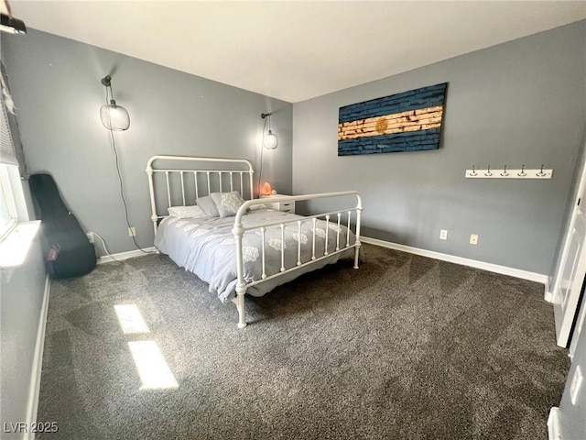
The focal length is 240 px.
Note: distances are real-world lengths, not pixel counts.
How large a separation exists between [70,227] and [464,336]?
3491mm

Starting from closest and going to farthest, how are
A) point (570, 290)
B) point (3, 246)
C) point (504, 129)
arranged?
point (3, 246), point (570, 290), point (504, 129)

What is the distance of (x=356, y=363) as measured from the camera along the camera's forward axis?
1333 mm

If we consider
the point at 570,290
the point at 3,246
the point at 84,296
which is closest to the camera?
the point at 3,246

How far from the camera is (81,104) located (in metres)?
2.36

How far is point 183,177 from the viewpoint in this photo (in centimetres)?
308

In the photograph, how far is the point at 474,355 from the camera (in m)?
1.40

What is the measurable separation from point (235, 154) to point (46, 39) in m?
2.08

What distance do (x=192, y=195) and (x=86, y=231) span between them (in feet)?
3.84

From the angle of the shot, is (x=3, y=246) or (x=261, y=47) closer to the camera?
(x=3, y=246)

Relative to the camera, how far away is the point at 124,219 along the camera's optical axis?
9.02 ft

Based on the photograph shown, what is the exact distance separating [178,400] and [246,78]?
3377mm

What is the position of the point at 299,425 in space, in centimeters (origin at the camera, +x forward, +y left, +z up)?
(100, -3, -87)

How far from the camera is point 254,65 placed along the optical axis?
2.74m

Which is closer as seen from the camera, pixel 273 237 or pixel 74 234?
pixel 273 237

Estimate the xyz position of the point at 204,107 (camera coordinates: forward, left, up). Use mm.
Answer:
(3160, 1183, 1502)

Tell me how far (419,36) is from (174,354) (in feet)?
10.3

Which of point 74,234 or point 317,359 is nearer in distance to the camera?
point 317,359

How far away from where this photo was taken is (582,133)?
194 cm

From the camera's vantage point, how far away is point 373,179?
132 inches

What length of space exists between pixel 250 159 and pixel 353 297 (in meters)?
2.66

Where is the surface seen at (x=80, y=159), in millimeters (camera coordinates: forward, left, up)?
(2404, 2169, 620)

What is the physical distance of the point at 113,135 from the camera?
2.56 m
